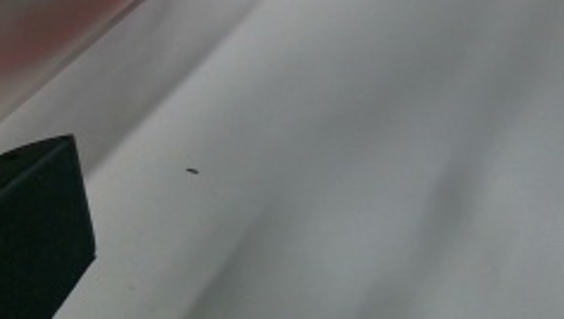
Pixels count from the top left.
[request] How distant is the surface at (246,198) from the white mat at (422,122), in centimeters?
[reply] Around 5.7 cm
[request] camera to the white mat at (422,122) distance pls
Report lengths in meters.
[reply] Around 0.153 m
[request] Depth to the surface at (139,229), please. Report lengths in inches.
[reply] Around 5.6 in
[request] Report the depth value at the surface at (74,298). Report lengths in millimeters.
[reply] Around 133 mm
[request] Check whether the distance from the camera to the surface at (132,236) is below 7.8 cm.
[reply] No
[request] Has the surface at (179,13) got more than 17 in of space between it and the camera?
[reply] No
